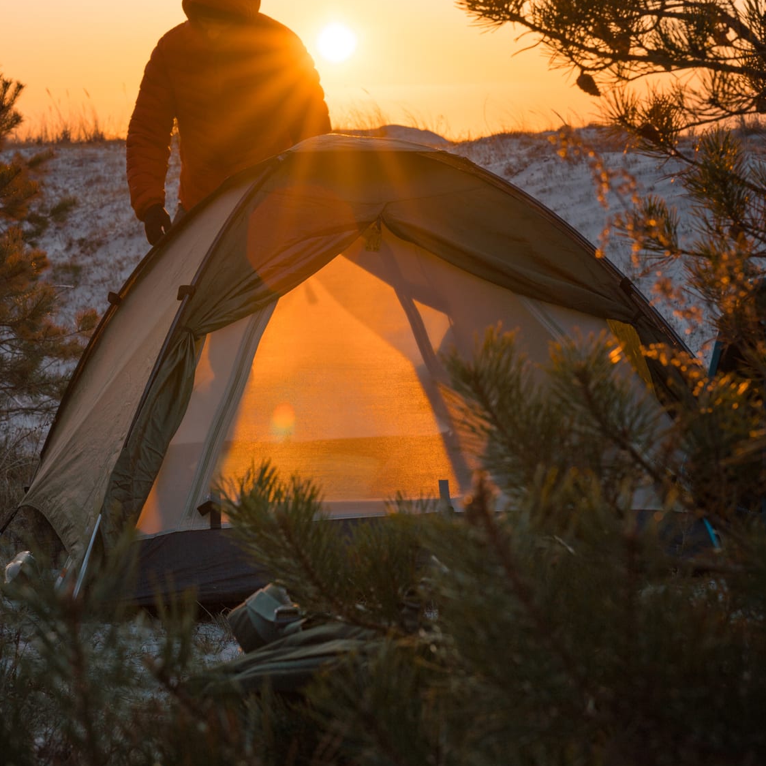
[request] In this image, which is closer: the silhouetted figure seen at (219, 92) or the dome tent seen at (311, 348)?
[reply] dome tent
